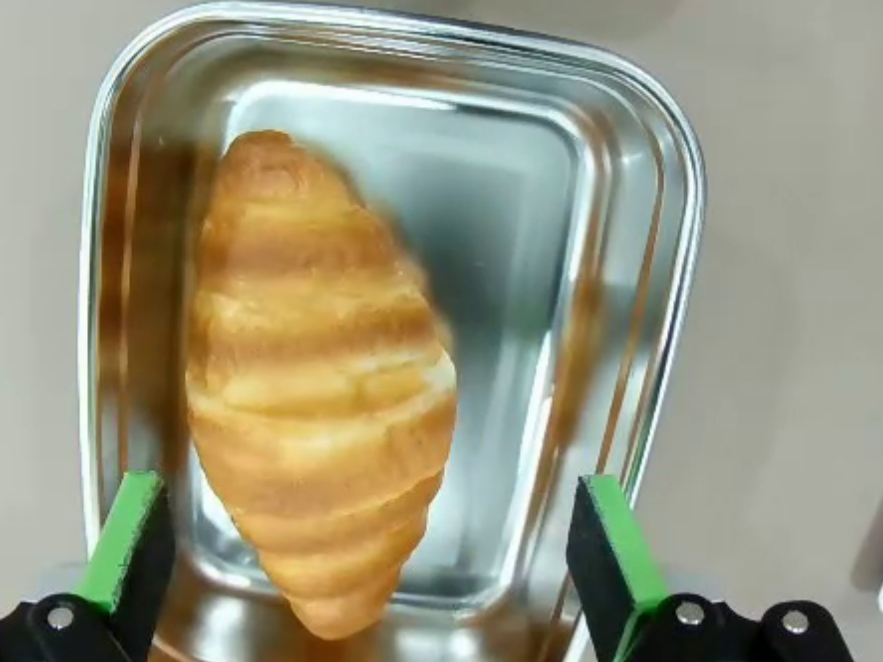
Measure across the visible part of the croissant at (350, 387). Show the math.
True size ≈ 6.8 cm
Edge pixels: (184, 379), (457, 393)
Apparent size = √((457 - 184)² + (393 - 379)²) = 273 px
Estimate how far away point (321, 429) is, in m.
0.16
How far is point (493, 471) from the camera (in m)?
0.20
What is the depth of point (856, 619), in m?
0.22
